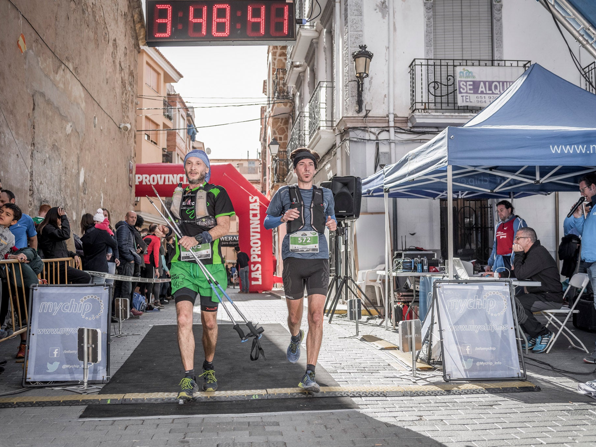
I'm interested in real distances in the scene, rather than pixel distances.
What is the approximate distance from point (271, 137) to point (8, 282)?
950 inches

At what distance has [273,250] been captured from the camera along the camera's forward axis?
35.4 m

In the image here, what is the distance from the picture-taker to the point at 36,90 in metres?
9.90

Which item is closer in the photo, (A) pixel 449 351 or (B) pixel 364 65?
(A) pixel 449 351

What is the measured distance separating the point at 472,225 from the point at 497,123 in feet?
24.6

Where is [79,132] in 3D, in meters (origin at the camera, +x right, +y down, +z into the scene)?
(-4.90, -2.04, 12.83)

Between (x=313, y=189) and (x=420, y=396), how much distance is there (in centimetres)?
207

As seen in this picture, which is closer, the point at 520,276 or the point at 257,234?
the point at 520,276

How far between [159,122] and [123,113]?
2255 centimetres

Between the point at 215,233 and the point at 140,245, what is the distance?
7712 mm

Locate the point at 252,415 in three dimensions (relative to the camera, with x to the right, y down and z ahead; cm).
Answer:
(-33, 141, 421)

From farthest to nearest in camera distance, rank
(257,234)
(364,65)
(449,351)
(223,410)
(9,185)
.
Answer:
(257,234), (364,65), (9,185), (449,351), (223,410)

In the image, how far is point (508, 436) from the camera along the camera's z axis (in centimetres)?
377

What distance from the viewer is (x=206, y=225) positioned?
16.3 feet

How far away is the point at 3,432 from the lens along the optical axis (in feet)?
12.4

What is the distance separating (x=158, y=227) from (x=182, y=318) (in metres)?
0.87

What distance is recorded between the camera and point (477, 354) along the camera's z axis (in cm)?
533

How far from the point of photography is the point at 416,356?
6.13m

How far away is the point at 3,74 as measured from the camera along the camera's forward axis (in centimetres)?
847

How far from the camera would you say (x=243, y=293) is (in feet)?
68.2

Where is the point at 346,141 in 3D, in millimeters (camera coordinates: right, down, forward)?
(1168, -1975, 13714)

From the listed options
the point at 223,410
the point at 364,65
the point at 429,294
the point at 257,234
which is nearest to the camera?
the point at 223,410

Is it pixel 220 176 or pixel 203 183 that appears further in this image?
pixel 220 176
